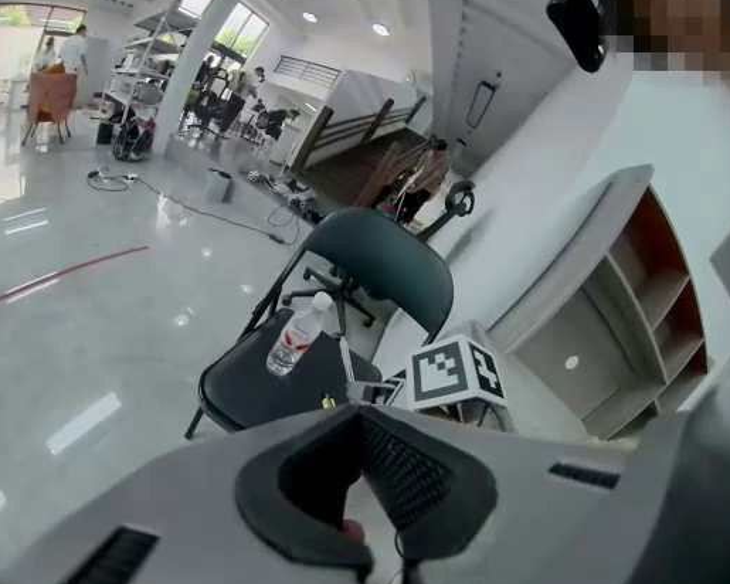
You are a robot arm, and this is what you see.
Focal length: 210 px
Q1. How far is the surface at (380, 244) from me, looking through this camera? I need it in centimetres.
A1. 55.7cm.

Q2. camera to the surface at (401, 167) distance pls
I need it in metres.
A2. 3.646m.

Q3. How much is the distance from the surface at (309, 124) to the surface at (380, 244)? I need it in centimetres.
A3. 389.8cm.

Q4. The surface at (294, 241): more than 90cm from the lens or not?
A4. Yes.

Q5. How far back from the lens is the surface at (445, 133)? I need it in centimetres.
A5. 398.2cm.

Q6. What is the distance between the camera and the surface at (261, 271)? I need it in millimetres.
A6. 1363mm.

